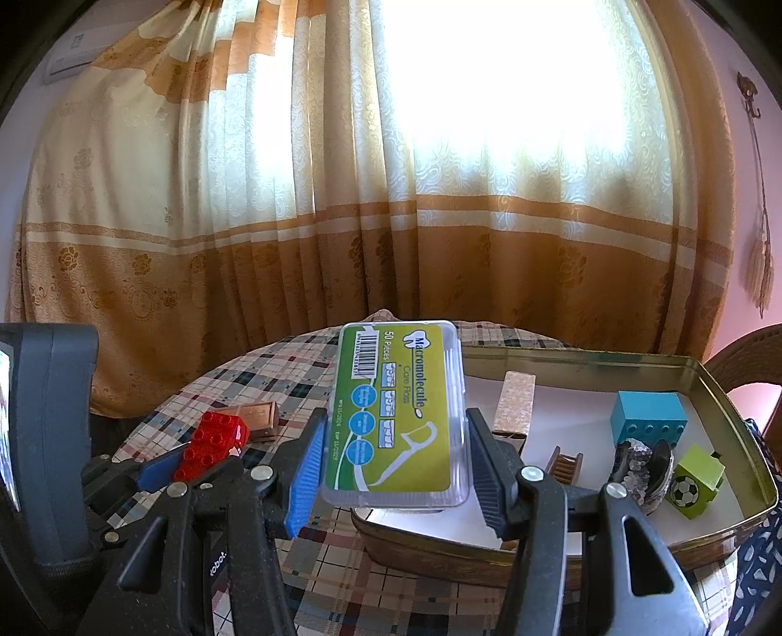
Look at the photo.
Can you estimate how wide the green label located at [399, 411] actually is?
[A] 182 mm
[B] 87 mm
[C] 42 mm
[C] 42 mm
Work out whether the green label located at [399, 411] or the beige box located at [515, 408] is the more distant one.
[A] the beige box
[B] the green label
[A] the beige box
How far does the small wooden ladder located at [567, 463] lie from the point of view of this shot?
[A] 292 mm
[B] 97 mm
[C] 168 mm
[C] 168 mm
